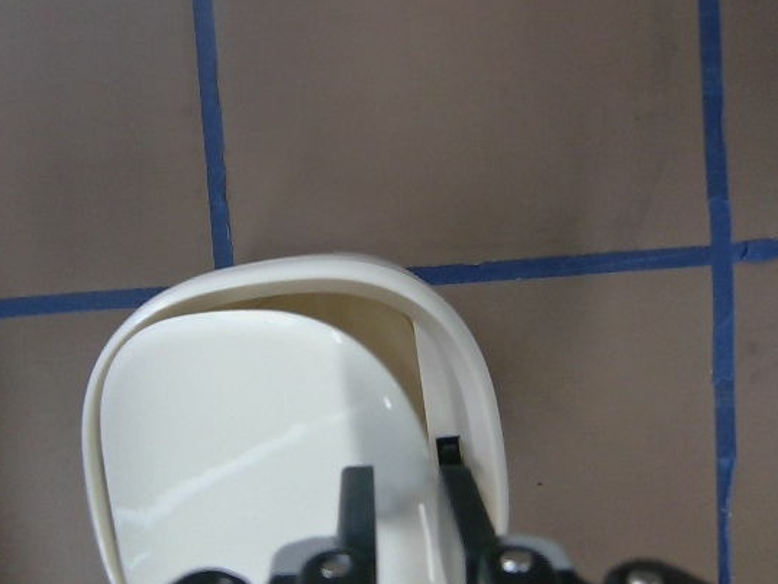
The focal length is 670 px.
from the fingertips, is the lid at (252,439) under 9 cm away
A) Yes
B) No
A

